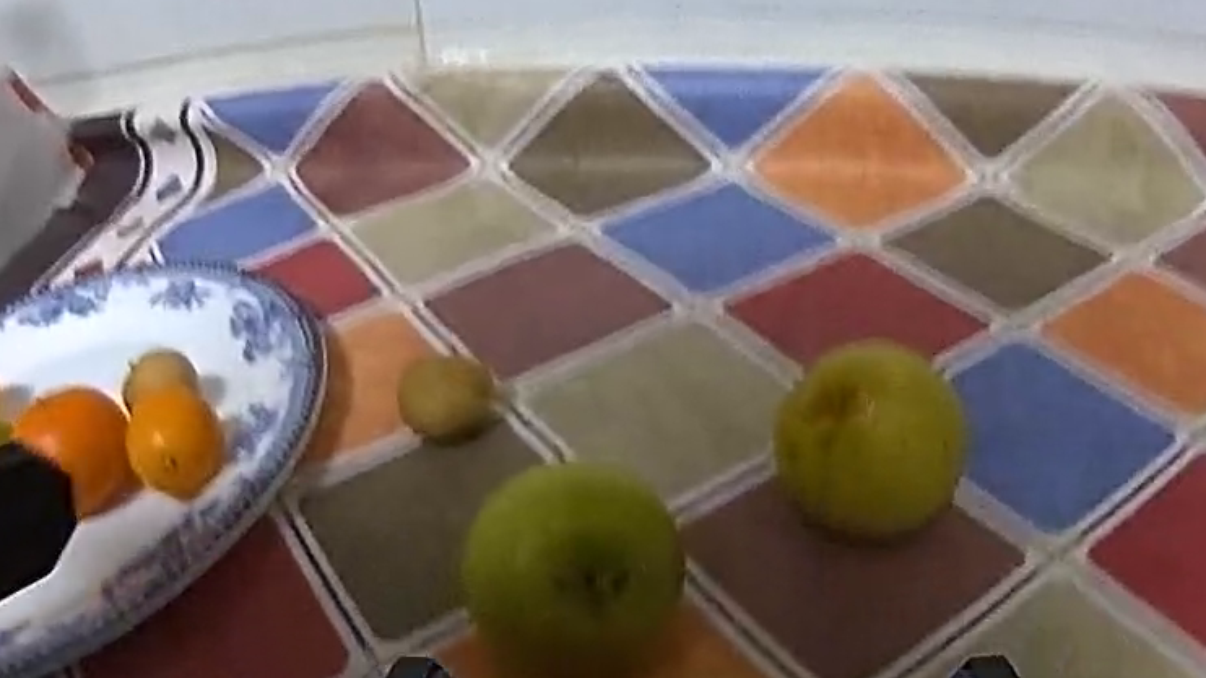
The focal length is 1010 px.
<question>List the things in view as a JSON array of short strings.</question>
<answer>["plate with fruit on it", "large green fruit", "large yellow-green fruit", "small brownish-yellow round fruit", "diamond-patterned tablecloth", "pale wall"]</answer>
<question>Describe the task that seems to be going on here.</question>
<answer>Fruit seems to be being moved between the patterned surface and the plate.</answer>
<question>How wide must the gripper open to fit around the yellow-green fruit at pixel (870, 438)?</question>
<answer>Roughly 0.048 m.</answer>
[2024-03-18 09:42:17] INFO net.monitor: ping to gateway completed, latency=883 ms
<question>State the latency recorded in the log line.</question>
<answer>The recorded latency is 883 ms.</answer>
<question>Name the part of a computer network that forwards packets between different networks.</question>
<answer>A router</answer>
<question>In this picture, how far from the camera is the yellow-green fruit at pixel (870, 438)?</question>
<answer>Roughly 0.233 m.</answer>
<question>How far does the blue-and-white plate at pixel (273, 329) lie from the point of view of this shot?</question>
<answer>Roughly 0.327 m.</answer>
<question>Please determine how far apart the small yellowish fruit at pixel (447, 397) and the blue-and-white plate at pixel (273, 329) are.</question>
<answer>Roughly 0.089 m.</answer>
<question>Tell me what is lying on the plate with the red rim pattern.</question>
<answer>The plate's rim pattern is blue, not red, and orange and yellowish fruits are lying on it.</answer>
